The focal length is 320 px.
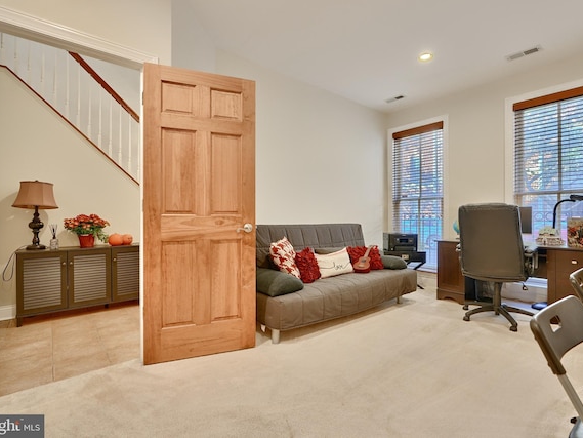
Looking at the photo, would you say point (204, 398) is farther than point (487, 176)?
No

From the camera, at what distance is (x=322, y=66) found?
389 centimetres

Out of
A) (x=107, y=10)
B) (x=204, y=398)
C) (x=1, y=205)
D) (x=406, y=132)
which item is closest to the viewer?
(x=204, y=398)

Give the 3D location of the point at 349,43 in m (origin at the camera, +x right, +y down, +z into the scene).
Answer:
(0.63, -1.87, 3.37)

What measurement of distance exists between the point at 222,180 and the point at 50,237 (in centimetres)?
238

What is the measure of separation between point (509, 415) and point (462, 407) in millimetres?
218

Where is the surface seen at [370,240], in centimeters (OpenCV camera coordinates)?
(133, 36, 529)

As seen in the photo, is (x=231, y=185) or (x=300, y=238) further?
(x=300, y=238)

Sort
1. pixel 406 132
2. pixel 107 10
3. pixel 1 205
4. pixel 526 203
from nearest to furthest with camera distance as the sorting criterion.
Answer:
pixel 107 10
pixel 1 205
pixel 526 203
pixel 406 132

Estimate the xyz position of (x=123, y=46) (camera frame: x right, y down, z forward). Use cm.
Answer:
(-115, -118, 222)

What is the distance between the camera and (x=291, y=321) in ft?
8.48

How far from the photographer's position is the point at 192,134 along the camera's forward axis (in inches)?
92.3

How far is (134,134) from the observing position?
13.9 feet

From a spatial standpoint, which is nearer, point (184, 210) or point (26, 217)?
point (184, 210)

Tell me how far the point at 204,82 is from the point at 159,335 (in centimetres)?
184

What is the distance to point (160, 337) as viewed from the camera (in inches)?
88.5

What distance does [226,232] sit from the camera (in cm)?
244

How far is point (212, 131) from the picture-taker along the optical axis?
2.40 meters

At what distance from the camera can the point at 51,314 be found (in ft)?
11.1

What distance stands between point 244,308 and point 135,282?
186 cm

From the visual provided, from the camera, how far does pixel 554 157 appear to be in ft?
12.0

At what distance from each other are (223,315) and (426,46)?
338 centimetres

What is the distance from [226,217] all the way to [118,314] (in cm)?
197
